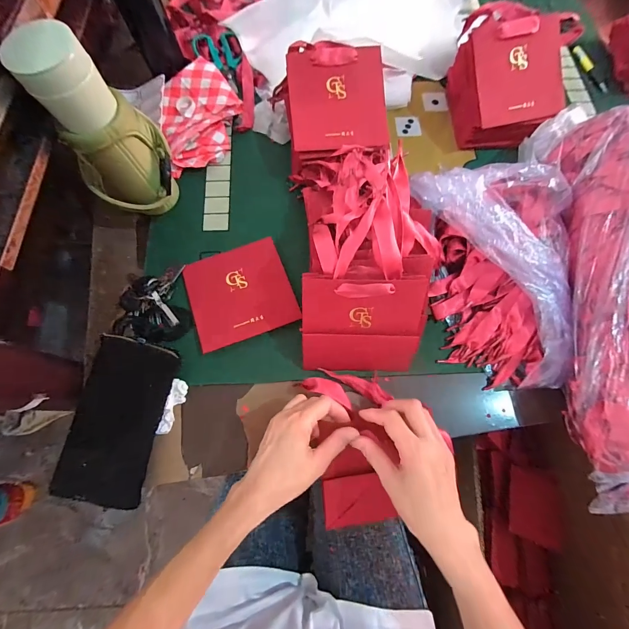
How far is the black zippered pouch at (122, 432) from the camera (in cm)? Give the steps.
Edges: (138, 341), (90, 503)
Actual span: about 21.1 cm
Span in pixels = sqrt((138 - 90)^2 + (503 - 341)^2) = 169 px
Focal length: about 310 px
Depth = focal length * actual span / span in pixels = 310 * 21.1 / 169 = 38.7 cm
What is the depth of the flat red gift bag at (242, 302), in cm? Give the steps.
Edges: (191, 311), (287, 277)
Actual span: about 14.7 cm
Span in pixels = sqrt((287 - 191)^2 + (311 - 277)^2) = 102 px
Depth = focal length * actual span / span in pixels = 310 * 14.7 / 102 = 44.7 cm
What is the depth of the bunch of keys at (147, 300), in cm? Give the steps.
Edges: (114, 322), (192, 322)
Actual span: about 10.6 cm
Span in pixels = 192 - 114 = 78 px
Depth = focal length * actual span / span in pixels = 310 * 10.6 / 78 = 42.1 cm
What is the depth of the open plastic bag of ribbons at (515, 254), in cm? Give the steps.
Edges: (437, 173), (560, 387)
Actual span: about 32.6 cm
Span in pixels = sqrt((560 - 437)^2 + (387 - 173)^2) = 247 px
Depth = focal length * actual span / span in pixels = 310 * 32.6 / 247 = 40.9 cm
